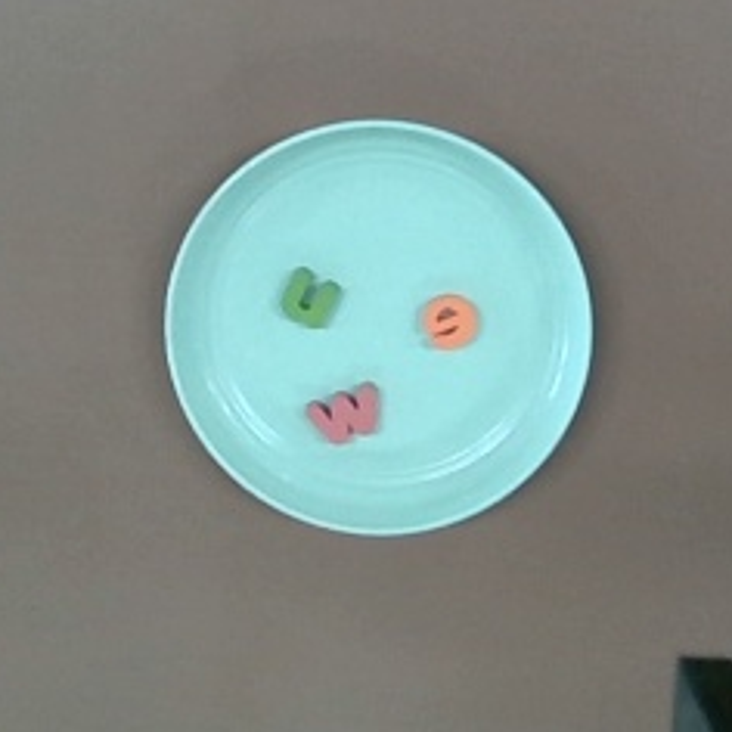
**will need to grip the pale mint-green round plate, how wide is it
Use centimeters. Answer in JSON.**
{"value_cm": 19.8}

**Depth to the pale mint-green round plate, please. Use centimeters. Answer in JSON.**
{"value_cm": 56.4}

